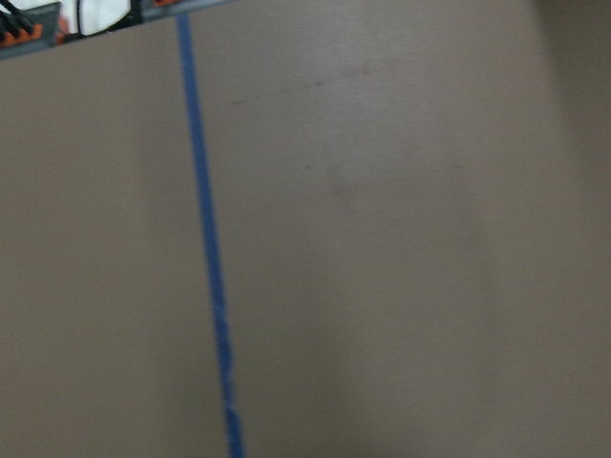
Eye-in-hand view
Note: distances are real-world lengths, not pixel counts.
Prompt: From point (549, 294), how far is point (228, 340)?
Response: 9.1 inches

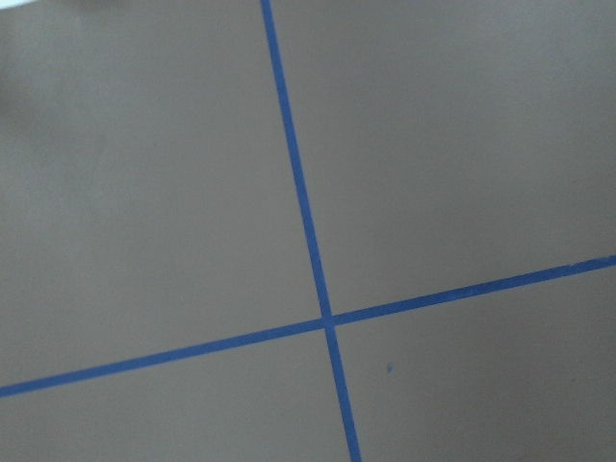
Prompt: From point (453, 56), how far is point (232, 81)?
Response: 8.9 inches

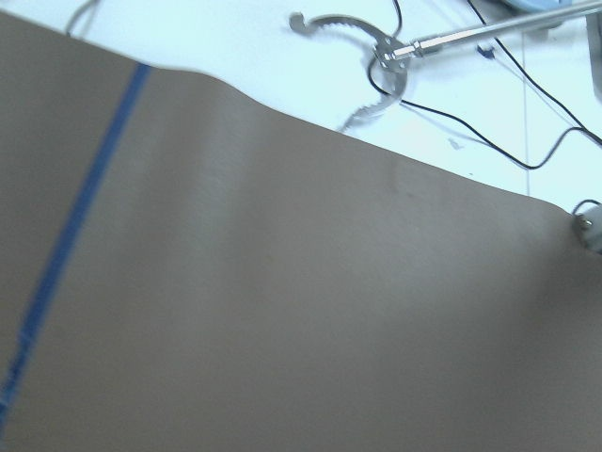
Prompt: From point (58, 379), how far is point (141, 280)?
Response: 2.7 inches

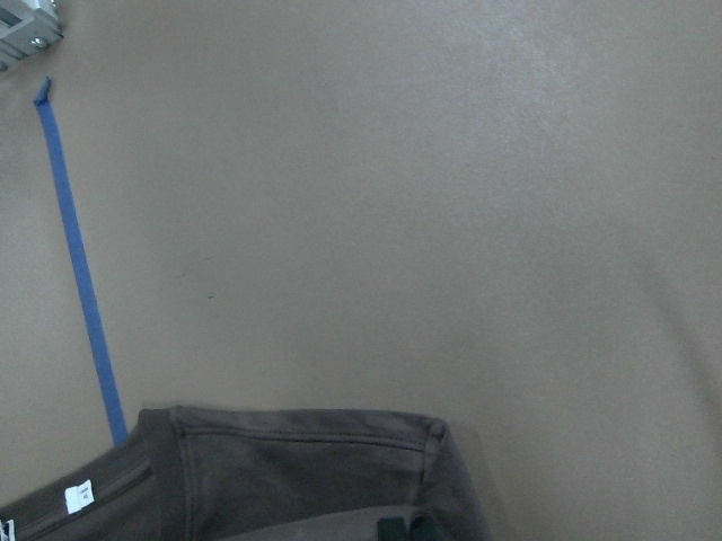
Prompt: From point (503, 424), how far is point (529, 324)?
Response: 1.9 inches

